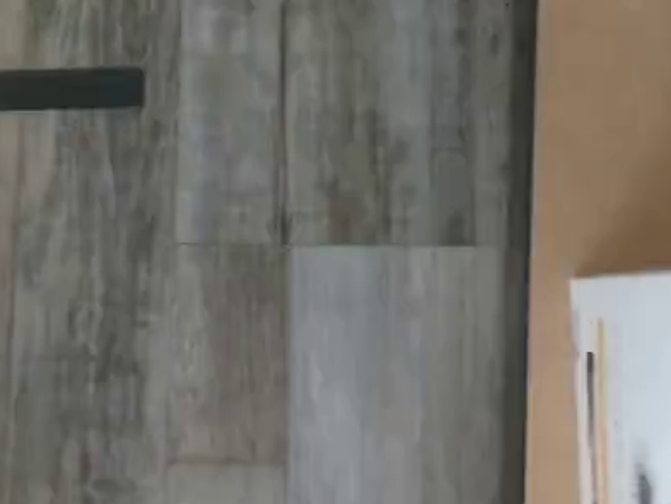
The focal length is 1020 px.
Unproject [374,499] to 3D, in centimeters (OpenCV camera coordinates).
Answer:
(1.7, 10.8, 45.5)

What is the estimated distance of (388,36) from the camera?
0.463 m

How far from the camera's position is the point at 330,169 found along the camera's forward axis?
0.462m

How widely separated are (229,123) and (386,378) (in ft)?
0.441

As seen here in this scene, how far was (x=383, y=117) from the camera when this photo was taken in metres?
0.462

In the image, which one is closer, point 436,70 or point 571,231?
point 571,231

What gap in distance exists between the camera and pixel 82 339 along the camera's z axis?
46.5cm

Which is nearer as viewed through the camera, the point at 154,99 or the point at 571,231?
the point at 571,231

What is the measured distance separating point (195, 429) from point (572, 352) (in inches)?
6.90

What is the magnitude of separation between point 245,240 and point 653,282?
0.795 ft

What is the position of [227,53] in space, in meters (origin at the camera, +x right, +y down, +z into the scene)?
(-0.049, -0.090, 0.467)

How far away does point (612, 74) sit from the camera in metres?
0.383

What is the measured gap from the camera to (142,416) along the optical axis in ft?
1.515

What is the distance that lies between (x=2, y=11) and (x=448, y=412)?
0.893 feet

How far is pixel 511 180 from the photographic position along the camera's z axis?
0.457m

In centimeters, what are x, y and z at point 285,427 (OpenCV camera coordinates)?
(-2.2, 7.8, 45.8)

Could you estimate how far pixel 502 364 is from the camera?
0.454 meters

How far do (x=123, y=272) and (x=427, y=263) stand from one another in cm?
13.6

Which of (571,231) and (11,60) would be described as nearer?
(571,231)

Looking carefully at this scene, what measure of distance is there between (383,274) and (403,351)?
3.5 centimetres

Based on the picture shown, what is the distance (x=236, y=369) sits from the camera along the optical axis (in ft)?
1.509
